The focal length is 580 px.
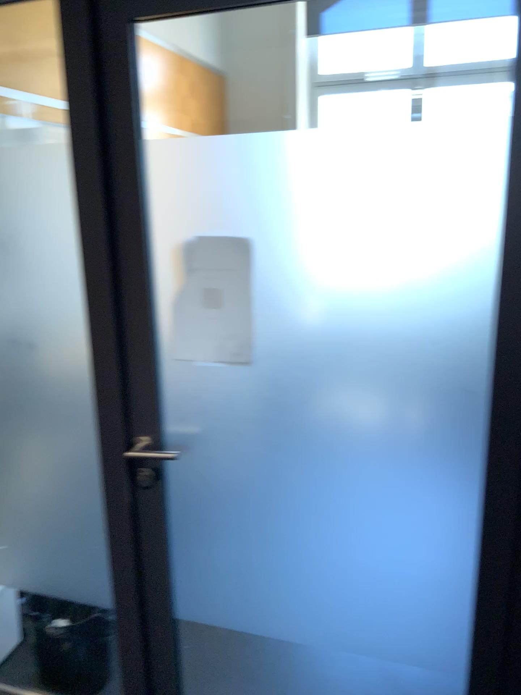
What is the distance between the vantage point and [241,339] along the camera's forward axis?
1364 mm

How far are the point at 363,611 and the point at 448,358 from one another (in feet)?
2.18

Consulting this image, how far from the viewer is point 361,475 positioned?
4.36 ft

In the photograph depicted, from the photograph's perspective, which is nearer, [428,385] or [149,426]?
[428,385]

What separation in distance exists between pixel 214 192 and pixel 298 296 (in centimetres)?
30

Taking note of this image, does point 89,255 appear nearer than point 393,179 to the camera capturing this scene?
No

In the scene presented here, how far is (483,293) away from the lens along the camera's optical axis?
1.15m

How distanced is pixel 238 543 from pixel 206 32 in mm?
4173

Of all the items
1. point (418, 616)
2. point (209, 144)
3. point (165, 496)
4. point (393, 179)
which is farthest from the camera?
point (165, 496)

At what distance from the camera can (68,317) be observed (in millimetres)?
1473

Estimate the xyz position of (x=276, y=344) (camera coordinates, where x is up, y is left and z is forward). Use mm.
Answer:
(-11, -40, 1328)

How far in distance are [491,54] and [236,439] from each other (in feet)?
3.16

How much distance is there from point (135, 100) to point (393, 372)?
2.71ft

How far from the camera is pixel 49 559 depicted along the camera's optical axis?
170 centimetres

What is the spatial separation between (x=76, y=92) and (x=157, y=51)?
111 inches

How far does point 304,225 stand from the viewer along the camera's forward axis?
123 cm

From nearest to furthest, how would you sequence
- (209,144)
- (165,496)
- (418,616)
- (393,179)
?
(393,179)
(209,144)
(418,616)
(165,496)

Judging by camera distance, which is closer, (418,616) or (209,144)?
(209,144)

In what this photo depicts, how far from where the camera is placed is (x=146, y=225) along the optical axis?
135cm

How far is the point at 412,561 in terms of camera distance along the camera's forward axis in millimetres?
1337

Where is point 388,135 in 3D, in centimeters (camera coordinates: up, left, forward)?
(40, -25, 114)

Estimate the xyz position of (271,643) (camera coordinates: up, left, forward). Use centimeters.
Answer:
(-108, -4, 208)

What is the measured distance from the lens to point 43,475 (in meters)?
1.62
